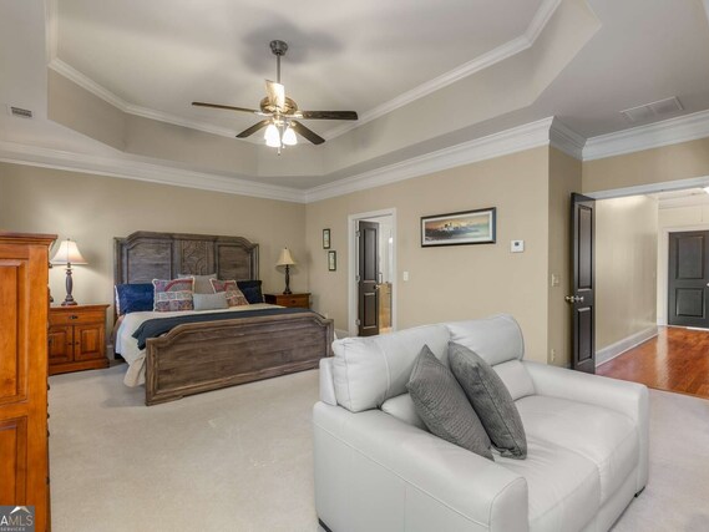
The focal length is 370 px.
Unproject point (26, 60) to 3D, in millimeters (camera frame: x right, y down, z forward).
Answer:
(-2330, -1463, 2642)

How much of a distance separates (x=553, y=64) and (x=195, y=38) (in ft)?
9.75

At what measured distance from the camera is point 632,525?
1840 millimetres

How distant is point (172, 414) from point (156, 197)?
3455mm

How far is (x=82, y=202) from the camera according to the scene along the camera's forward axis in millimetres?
4884

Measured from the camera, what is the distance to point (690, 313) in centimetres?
736

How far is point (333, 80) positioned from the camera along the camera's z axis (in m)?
3.92

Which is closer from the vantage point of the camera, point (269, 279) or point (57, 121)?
point (57, 121)

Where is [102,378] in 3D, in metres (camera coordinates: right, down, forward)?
(-2.87, 1.28, 4.25)

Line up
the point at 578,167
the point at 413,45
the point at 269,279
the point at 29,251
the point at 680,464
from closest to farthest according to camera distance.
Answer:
the point at 29,251 → the point at 680,464 → the point at 413,45 → the point at 578,167 → the point at 269,279

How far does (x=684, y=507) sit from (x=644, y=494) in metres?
0.17

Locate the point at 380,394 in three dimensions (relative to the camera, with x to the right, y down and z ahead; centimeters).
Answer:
(12, 58, 169)

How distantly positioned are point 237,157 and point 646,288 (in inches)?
287

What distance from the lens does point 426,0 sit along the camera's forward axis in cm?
276

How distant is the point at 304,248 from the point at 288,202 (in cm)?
91

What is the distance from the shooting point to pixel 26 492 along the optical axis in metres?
1.38

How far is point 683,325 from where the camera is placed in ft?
24.5

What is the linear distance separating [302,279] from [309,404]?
379cm

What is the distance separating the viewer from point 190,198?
573cm

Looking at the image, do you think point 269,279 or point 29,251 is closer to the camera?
point 29,251

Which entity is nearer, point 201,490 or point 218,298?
point 201,490

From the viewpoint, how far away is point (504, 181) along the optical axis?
415cm

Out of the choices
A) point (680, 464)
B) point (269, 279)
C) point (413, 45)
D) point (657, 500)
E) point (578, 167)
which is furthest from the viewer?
point (269, 279)
